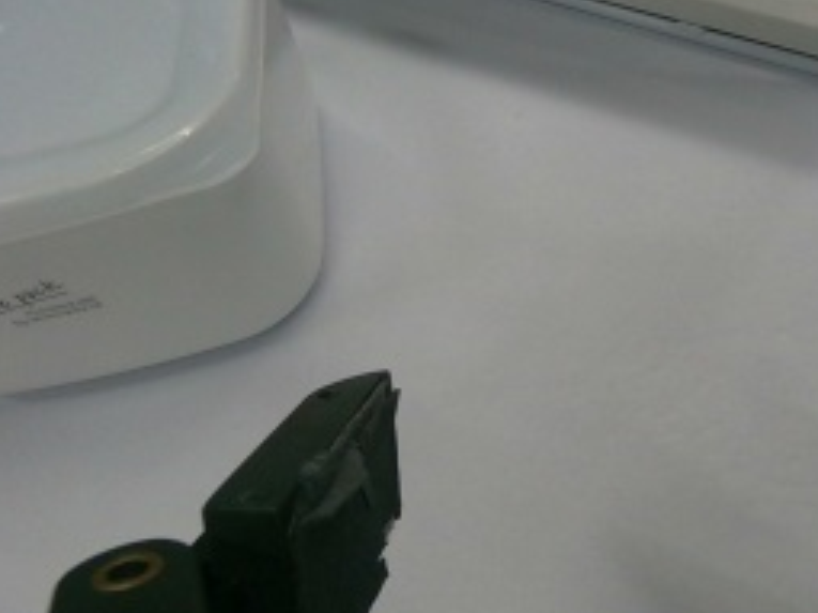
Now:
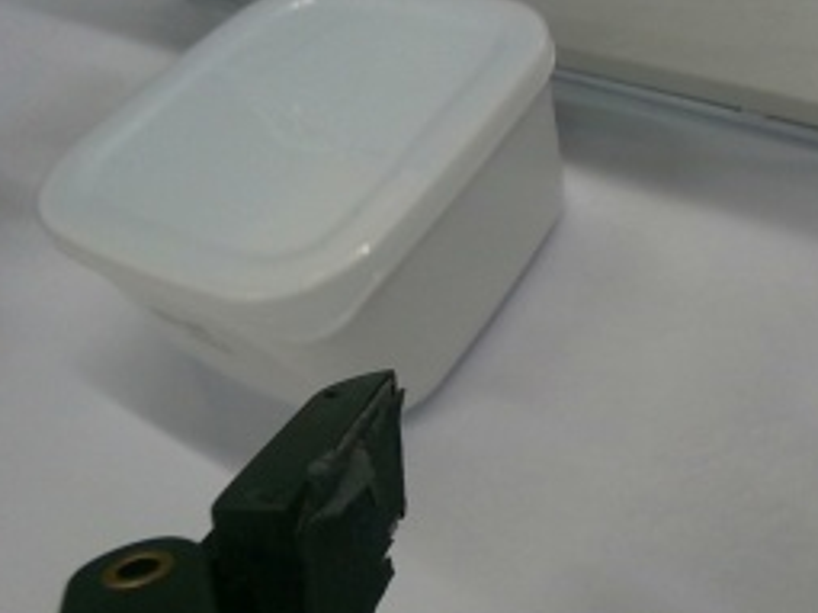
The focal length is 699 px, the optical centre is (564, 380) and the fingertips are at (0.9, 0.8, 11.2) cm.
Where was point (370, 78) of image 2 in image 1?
out of view
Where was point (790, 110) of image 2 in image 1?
[727, 22]
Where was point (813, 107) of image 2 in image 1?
[750, 18]
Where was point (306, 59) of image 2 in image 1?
out of view
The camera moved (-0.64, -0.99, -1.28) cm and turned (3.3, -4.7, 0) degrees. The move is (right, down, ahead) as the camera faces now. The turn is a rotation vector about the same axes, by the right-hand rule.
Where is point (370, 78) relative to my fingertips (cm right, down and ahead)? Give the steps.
In image 1: out of view, so can't triangulate
Estimated depth ≈ 19.5 cm
Right of the camera = (x − centre x) × depth ÷ focal length = (370 − 564) × 19.5 ÷ 699 = -5.4 cm
Down from the camera = (y − centre y) × depth ÷ focal length = (78 − 380) × 19.5 ÷ 699 = -8.4 cm
Offset = (right, down, depth) − fingertips = (-5.4, -8.4, 19.5) − (0.9, 0.8, 11.2) = (-6.3, -9.2, 8.3) cm
Would closing now pinch that exact spot? no
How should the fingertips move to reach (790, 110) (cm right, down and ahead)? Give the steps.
In image 1: (727, 22)
Lens distortion: small
Corrected for the turn = (727, 22) rotated by (-3.3, 4.7, 0) degrees = (783, 64)
Disparity in y = 64 − 110 = -46 px
Pixels from centre = 64 − 380 = -316 px
Depth = (focal length × move down − pixels from centre × move ahead) ÷ disparity = (699 × (-0.99) − (-316) × (-1.28)) ÷ (-46) = (-692.01 − 404.48) ÷ (-46) = -1096.49 ÷ (-46) = 23.8 cm
Right of the camera = (x − centre x) × depth ÷ focal length = (790 − 564) × 23.8 ÷ 699 = 7.7 cm
Down from the camera = (y − centre y) × depth ÷ focal length = (110 − 380) × 23.8 ÷ 699 = -9.2 cm
Offset = (right, down, depth) − fingertips = (7.7, -9.2, 23.8) − (0.9, 0.8, 11.2) = (6.8, -10.0, 12.6) cm
Would closing now pinch that exact spot? no
